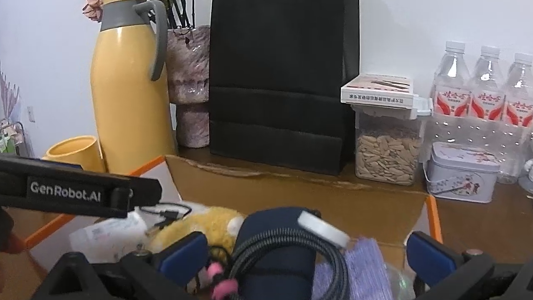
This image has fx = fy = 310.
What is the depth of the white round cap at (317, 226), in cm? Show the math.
Physical span ≈ 3.9 cm
Edge pixels: (299, 216), (348, 244)
Span in the image = sqrt((348 - 299)^2 + (244 - 216)^2) = 56 px
Distance from the camera = focal length * physical span / span in the image = 310 * 3.9 / 56 = 21.6 cm
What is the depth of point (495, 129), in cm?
44.7
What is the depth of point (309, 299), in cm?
19.6
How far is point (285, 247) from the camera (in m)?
0.225
